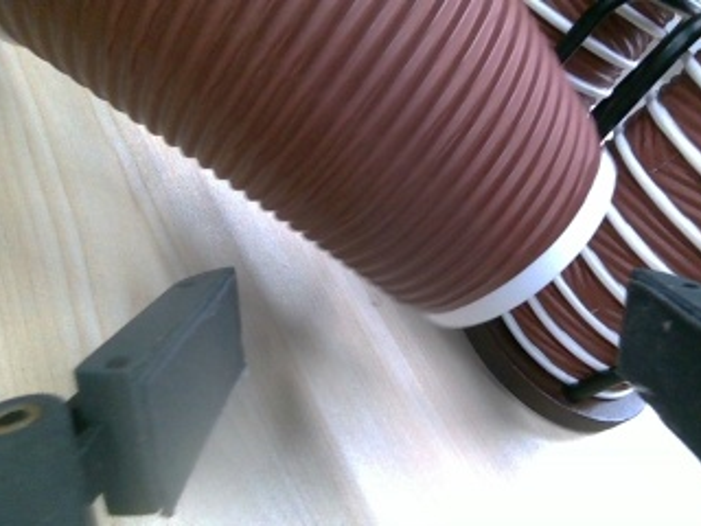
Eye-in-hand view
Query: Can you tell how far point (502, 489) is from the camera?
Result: 6.2 inches
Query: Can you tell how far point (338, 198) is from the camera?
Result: 3.7 inches
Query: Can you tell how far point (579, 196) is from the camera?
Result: 3.8 inches
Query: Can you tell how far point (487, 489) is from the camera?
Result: 6.1 inches
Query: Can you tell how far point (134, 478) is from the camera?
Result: 2.7 inches
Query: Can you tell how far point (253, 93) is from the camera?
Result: 3.3 inches
